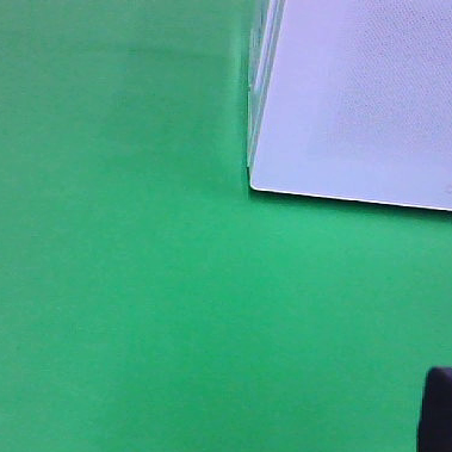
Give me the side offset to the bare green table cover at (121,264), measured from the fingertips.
left: 6 cm

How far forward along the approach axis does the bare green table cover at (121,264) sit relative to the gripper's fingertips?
36 cm

